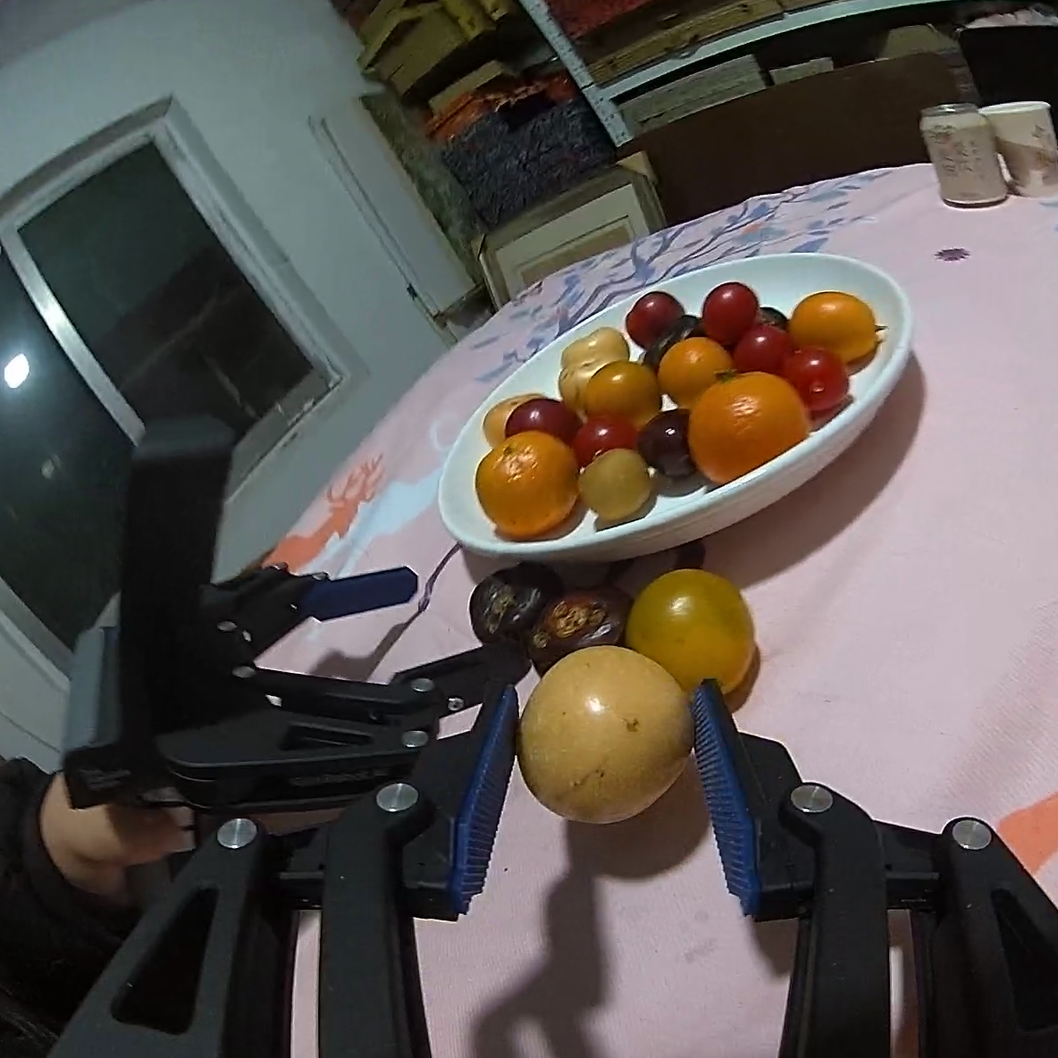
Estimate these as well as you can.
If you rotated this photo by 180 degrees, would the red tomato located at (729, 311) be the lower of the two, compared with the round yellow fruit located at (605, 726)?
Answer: Yes
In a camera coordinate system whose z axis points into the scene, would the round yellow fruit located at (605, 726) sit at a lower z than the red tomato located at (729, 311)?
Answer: Yes
